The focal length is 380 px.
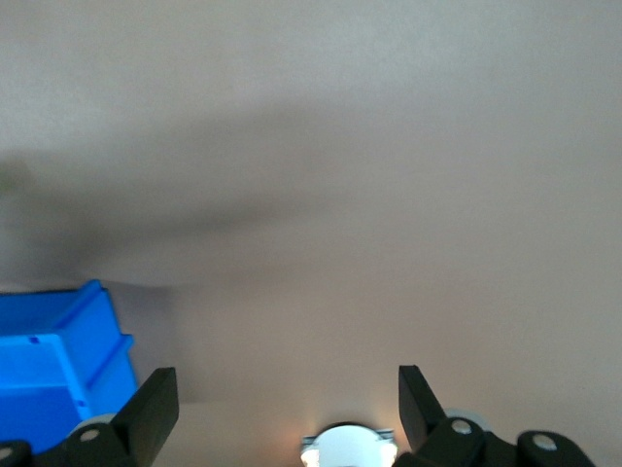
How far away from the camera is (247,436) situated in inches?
31.14

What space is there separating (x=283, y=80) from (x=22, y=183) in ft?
1.451

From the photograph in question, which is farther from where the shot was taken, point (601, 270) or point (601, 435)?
point (601, 435)

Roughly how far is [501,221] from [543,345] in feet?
0.872

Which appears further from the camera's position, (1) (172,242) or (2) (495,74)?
(1) (172,242)

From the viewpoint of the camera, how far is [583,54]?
1.612 feet

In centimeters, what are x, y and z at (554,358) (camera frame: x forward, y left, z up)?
(68.0, -44.0, -22.5)

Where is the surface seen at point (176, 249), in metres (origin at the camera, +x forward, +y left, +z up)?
(0.622, 0.227, -0.024)

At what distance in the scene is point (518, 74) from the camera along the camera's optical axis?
503mm

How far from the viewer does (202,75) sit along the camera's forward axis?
51.7 cm

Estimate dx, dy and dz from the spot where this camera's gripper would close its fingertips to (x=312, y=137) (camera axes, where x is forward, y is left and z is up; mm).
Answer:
(382, -9, 201)

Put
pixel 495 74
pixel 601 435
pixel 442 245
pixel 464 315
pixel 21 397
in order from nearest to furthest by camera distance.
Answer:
pixel 495 74, pixel 442 245, pixel 464 315, pixel 21 397, pixel 601 435

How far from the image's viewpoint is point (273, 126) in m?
0.542

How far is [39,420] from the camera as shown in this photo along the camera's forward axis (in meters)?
0.664

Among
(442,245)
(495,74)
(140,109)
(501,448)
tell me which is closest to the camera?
(501,448)

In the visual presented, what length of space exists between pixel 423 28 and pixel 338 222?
0.952ft

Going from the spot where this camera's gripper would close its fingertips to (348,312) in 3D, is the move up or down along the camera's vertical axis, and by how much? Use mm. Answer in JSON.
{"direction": "down", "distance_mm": 76}

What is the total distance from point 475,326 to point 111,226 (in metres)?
0.643

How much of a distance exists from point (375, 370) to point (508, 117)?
48.3 centimetres

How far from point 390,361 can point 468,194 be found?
13.22 inches

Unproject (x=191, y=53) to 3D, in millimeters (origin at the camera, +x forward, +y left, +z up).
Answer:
(507, 165, 246)

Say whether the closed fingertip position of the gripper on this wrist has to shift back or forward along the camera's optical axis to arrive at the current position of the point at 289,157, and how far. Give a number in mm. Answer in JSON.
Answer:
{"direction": "forward", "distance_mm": 394}

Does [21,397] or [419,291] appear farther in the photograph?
[21,397]

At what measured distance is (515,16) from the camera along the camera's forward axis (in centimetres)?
47.7

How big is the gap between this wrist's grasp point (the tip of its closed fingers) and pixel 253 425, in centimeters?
70.9

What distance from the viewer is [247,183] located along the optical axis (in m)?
0.575

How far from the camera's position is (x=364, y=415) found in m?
0.751
